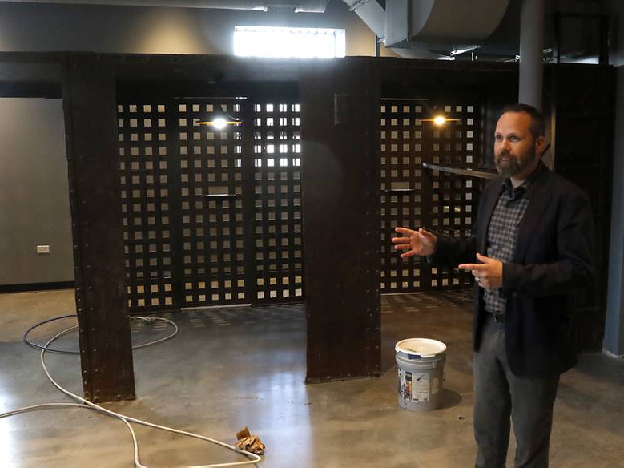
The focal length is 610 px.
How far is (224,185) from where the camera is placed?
17.9ft

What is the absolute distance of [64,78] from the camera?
3.27 metres

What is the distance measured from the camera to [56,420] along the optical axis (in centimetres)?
333

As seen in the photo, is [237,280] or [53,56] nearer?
[53,56]

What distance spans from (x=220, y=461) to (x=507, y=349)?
5.06ft

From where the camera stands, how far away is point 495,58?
4.91m

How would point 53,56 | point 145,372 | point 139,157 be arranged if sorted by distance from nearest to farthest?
point 53,56, point 145,372, point 139,157

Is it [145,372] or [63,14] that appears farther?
[63,14]

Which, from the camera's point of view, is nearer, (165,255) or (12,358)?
(12,358)

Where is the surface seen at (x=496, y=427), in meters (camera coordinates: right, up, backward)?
(0.66, -0.70, -2.18)

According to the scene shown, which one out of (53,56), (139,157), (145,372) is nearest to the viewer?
(53,56)

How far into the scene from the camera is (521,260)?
6.44ft

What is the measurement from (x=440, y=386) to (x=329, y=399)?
0.64 m

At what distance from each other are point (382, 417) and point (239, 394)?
2.95 ft

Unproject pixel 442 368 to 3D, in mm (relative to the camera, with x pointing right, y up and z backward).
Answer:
(738, -758, -3422)

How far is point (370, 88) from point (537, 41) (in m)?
1.07

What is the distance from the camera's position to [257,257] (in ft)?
18.5

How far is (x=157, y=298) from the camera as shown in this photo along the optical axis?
18.2ft

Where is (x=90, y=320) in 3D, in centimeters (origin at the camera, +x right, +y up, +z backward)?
(-126, -50, -345)

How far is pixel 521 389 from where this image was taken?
2012mm

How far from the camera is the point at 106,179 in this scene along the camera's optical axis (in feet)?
11.1

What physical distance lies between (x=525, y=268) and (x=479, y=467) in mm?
852

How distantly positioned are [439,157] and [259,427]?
351 cm
